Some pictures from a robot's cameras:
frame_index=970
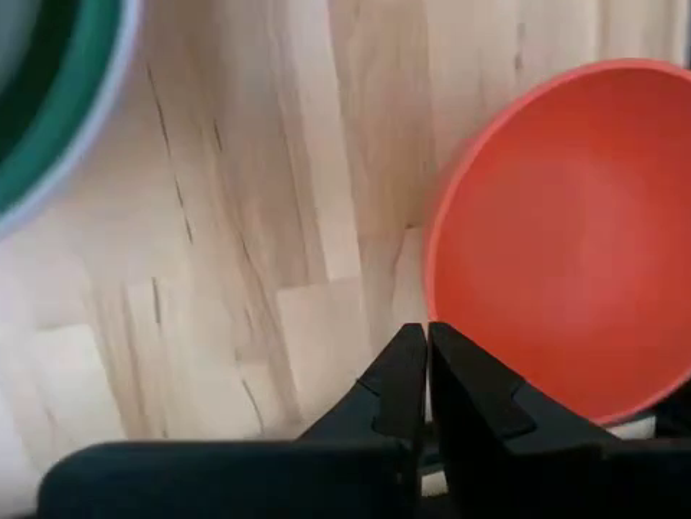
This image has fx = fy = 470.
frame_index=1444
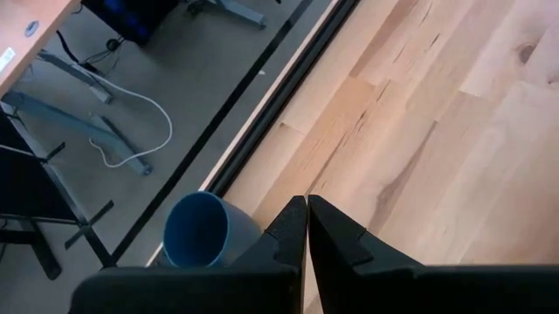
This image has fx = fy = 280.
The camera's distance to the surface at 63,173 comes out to 2.095 m.
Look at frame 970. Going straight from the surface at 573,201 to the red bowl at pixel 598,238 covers 0.023 m.
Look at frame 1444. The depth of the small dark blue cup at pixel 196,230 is 0.324 m.
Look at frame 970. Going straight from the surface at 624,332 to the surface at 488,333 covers 0.065 m.
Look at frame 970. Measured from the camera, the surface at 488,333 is 0.214 m away.
